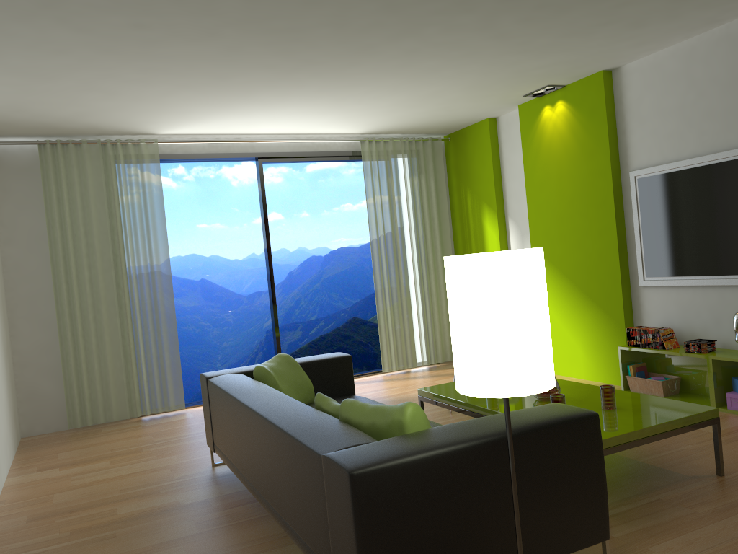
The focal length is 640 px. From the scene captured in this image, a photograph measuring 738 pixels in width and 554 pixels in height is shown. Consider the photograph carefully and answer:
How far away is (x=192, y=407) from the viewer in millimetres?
6239

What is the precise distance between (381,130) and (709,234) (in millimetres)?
3466

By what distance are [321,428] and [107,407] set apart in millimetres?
4080

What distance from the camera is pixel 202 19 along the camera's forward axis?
3441 millimetres

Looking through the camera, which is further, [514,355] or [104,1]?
[104,1]

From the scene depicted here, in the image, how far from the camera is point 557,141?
5.81m

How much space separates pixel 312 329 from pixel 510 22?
9674mm

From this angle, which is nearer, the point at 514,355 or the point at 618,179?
the point at 514,355

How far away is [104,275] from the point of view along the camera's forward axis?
5.83m

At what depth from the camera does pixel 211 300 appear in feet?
41.0

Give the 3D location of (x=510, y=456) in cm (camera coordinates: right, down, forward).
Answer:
(41, 52, 186)

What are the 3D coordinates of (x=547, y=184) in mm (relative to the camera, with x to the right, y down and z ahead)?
(1672, -868, 5992)

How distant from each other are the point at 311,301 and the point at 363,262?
52.3 inches

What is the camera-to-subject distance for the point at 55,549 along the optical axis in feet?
10.3

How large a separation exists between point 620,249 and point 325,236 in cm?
829

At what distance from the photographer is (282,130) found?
6353mm

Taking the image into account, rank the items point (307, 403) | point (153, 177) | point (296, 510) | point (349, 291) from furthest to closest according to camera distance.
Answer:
point (349, 291), point (153, 177), point (307, 403), point (296, 510)

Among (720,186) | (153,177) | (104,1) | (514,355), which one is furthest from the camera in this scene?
(153,177)

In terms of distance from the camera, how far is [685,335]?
193 inches

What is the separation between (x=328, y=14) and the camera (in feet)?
11.6

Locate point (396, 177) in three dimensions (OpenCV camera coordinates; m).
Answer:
(0.30, -1.10, 7.08)

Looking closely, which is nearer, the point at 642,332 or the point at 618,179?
the point at 642,332

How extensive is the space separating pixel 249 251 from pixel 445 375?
7.06m
